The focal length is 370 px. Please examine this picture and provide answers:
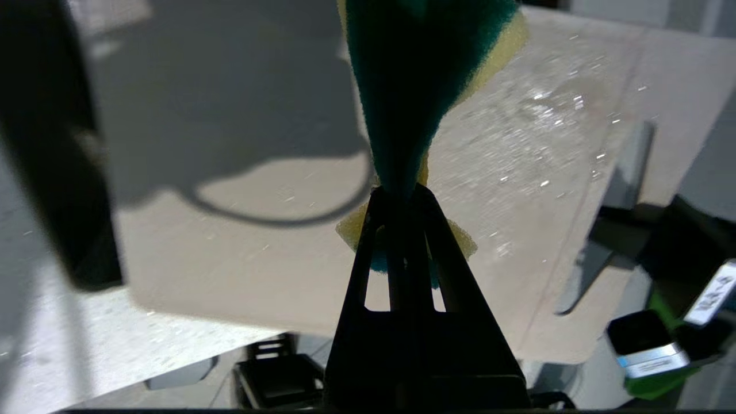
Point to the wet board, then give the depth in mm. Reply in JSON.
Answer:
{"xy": [258, 248], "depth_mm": 272}

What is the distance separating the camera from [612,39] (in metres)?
0.214

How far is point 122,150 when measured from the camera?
239 mm

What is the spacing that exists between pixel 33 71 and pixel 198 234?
155 millimetres

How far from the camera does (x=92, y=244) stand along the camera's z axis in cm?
30.3

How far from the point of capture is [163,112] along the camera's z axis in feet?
0.761

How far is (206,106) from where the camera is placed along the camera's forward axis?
0.761ft

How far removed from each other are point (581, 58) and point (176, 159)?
257 mm

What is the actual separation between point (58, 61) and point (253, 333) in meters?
0.269

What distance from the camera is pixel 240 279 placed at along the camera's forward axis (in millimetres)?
281

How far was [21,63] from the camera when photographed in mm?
248

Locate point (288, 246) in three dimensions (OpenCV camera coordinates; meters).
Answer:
(-0.058, 0.024, 0.272)

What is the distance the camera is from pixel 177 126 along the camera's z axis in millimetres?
236

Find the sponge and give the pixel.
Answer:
(414,87)

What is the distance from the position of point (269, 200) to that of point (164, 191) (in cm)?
7.0

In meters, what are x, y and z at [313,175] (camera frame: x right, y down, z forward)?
(-0.037, -0.025, 0.253)
